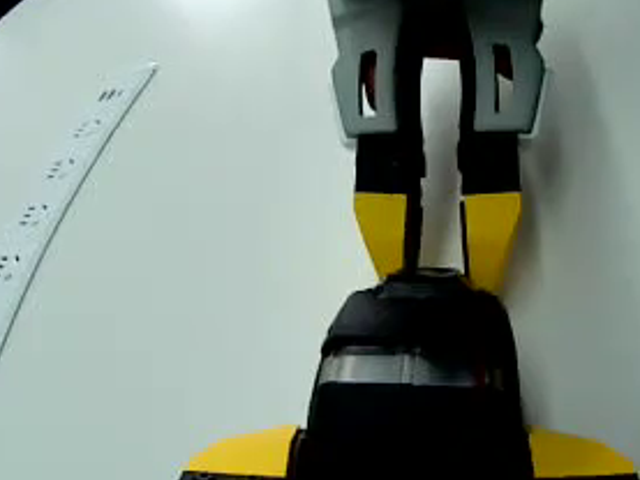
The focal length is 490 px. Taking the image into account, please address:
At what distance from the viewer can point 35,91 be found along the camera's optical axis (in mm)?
434

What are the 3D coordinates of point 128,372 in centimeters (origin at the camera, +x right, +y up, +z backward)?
(-9.0, -6.1, -20.7)

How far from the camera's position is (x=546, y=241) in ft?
0.639

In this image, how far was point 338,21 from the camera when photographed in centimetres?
18.3

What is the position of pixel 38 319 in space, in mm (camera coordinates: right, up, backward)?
(-162, -46, -240)

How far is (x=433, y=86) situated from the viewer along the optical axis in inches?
10.95

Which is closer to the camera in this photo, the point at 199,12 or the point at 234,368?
the point at 234,368

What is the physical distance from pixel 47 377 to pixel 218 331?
103 mm

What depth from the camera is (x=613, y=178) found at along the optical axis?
0.205 metres

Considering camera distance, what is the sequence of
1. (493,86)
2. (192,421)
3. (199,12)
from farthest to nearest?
(199,12)
(192,421)
(493,86)

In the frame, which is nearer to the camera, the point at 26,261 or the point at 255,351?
the point at 255,351

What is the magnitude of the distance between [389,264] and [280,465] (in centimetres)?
9.8

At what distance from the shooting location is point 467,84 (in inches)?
7.01

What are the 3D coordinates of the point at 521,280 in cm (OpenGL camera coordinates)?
(8.2, -1.8, -18.7)

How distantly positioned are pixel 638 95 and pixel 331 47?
214mm

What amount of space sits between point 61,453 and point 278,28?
0.336 meters

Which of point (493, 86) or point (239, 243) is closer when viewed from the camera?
point (493, 86)

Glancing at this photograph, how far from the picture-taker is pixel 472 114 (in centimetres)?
17.0

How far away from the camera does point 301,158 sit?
0.264 metres

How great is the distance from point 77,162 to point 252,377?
22.5 cm

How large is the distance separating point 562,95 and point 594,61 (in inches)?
2.00

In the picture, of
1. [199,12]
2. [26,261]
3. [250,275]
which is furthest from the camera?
[199,12]

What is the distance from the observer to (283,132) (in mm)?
281
